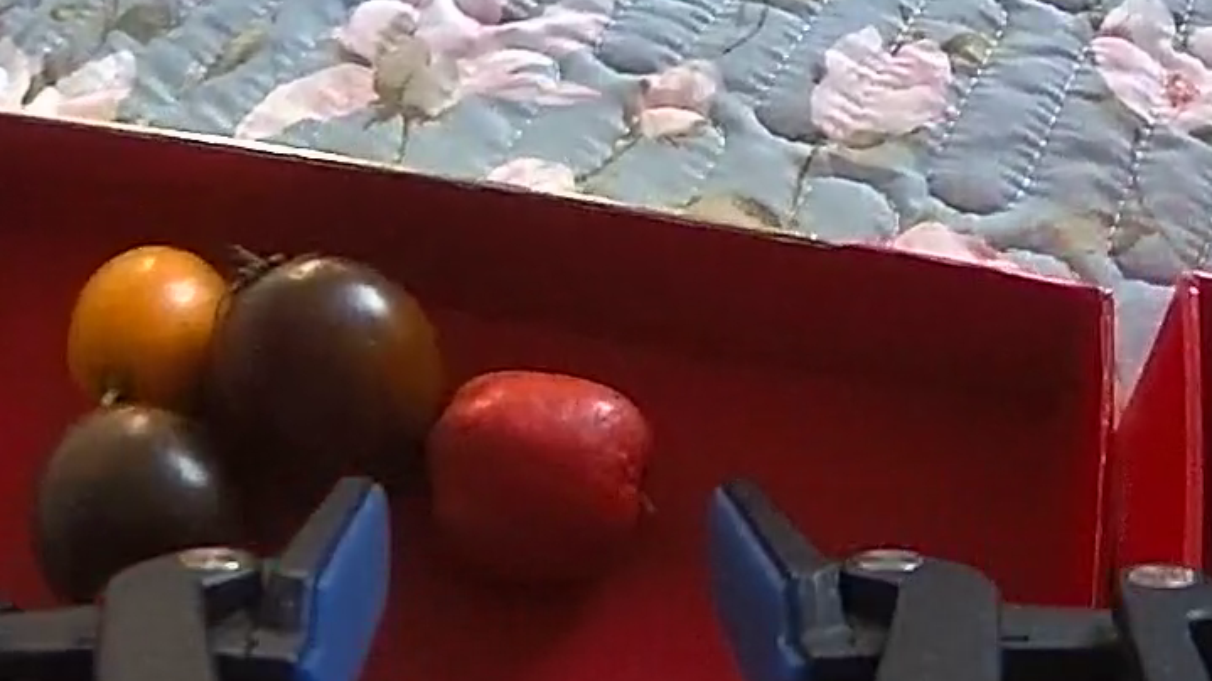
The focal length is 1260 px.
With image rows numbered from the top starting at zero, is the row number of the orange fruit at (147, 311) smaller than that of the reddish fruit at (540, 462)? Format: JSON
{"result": "yes"}
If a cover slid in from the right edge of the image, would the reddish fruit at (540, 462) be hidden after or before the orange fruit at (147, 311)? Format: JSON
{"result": "before"}
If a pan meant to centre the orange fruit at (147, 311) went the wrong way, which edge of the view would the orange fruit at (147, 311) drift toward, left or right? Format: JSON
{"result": "left"}
